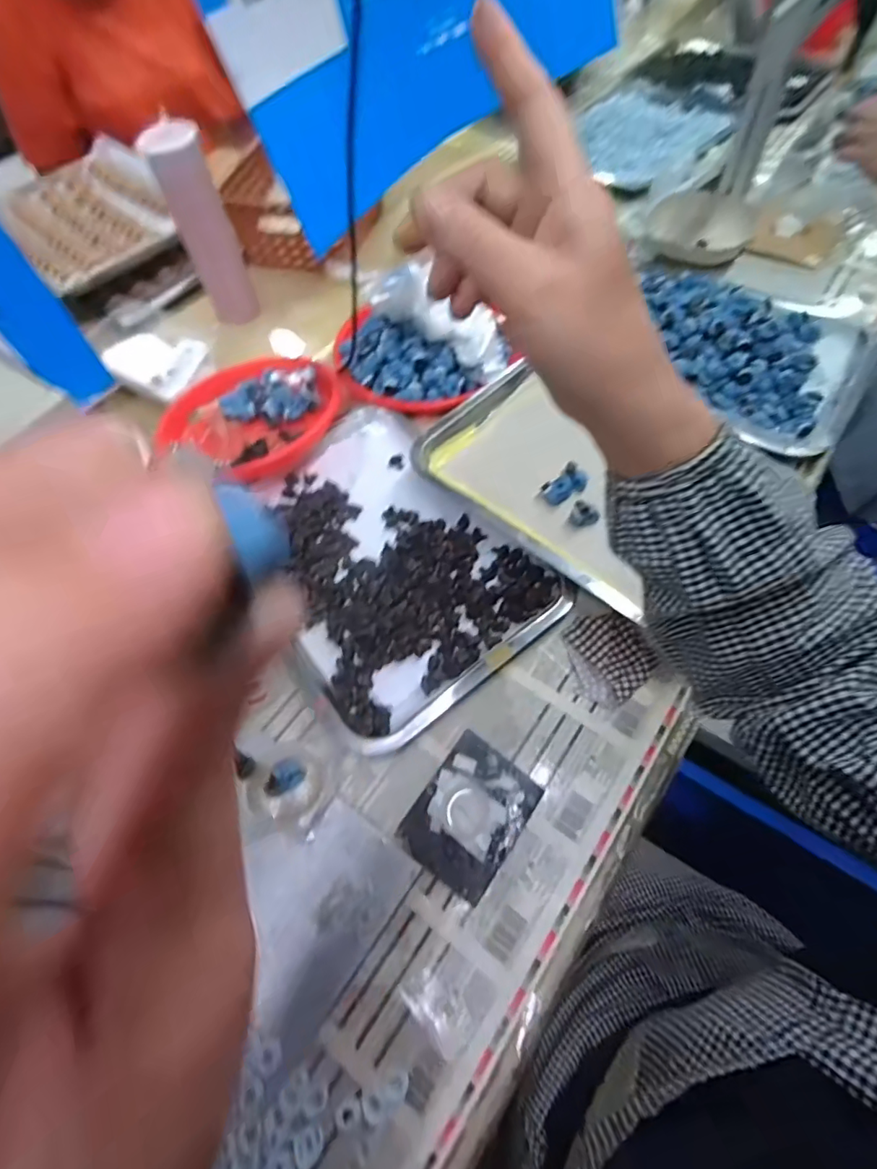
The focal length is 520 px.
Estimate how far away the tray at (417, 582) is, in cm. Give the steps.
Opposite edges: (302, 467), (479, 686)
Real span ~ 28.2 cm
Span in the image = sqrt((479 - 302)**2 + (686 - 467)**2) = 282 px
Distance from the camera = focal length * real span / span in the image = 520 * 28.2 / 282 = 52.0 cm
